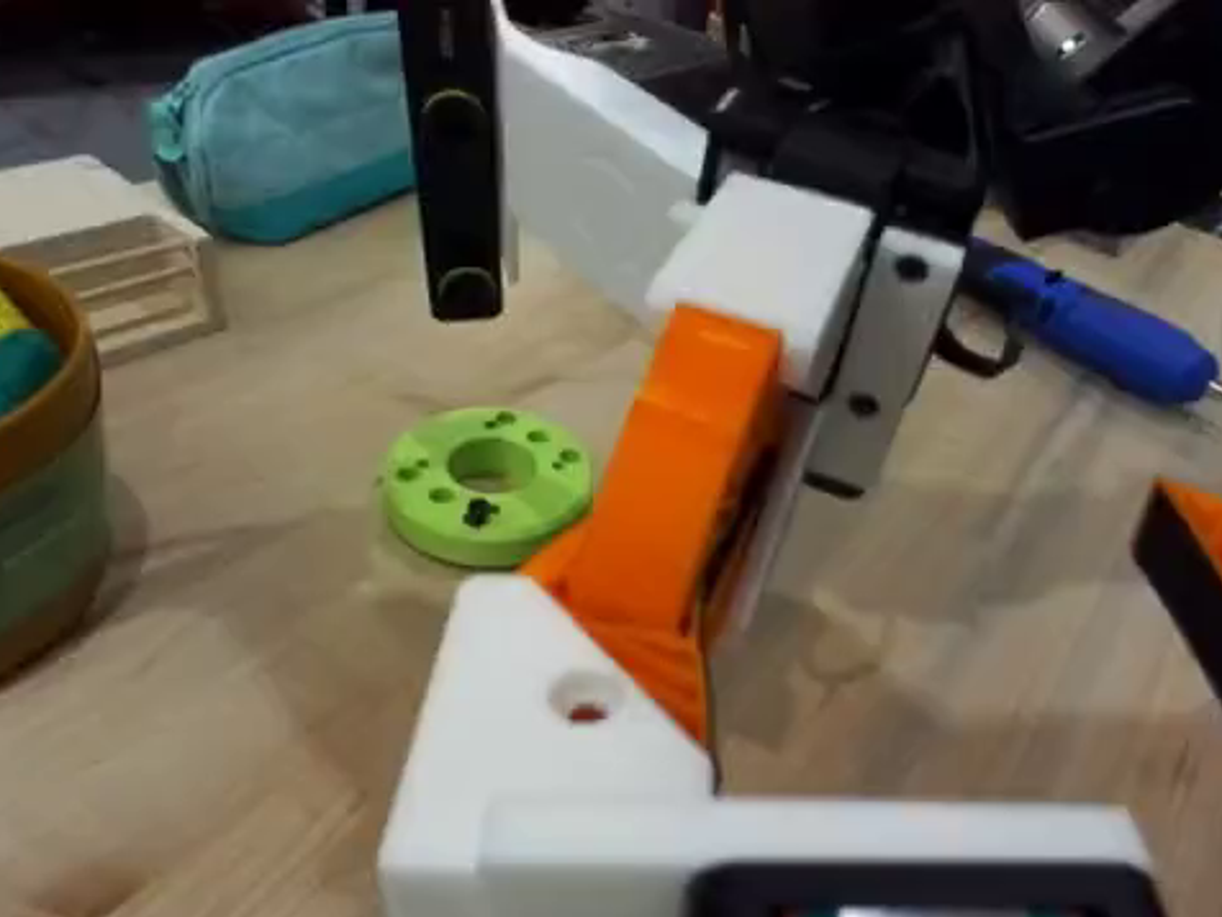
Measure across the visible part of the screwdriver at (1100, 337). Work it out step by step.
Actual size ~ 4.5 cm
Edge pixels: (1086, 369), (1117, 302)
Apparent size = sqrt((1117 - 1086)**2 + (369 - 302)**2) = 74 px
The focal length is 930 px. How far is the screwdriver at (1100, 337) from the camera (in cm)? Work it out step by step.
Distance = focal length * actual size / apparent size = 930 * 4.5 / 74 = 56.6 cm
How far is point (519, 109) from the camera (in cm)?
26.6
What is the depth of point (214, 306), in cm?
46.9
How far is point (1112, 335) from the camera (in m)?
0.580
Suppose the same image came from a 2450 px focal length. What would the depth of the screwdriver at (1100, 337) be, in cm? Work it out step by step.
Distance = focal length * actual size / apparent size = 2450 * 4.5 / 74 = 149.0 cm
